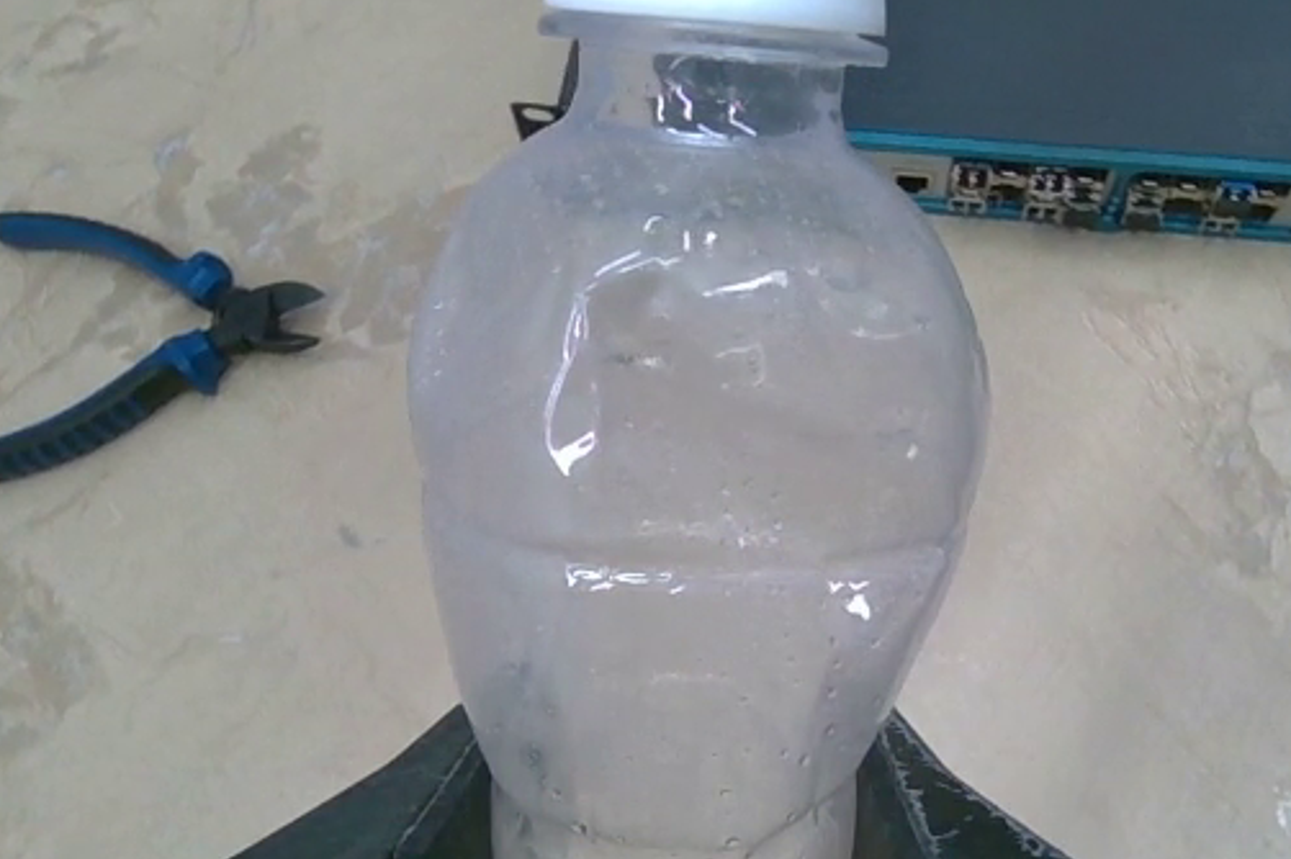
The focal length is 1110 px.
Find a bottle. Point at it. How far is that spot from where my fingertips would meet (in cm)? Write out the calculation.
Where the fingertips would meet: pixel (692, 703), depth ≈ 14.8 cm
Bottle: pixel (698, 387), depth ≈ 9.1 cm
Ahead = object depth - fingertip depth = 9.1 - 14.8 = -5.7 cm
Right of the fingertips ≈ 0.3 cm
Down from the fingertips ≈ -3.5 cm
Straight-line distance = sqrt(ahead^2 + right^2 + down^2) = sqrt((-5.7)^2 + 0.3^2 + (-3.5)^2) = 6.7 cm
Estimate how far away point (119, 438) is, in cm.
42.4
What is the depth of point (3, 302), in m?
0.45
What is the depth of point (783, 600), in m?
0.10
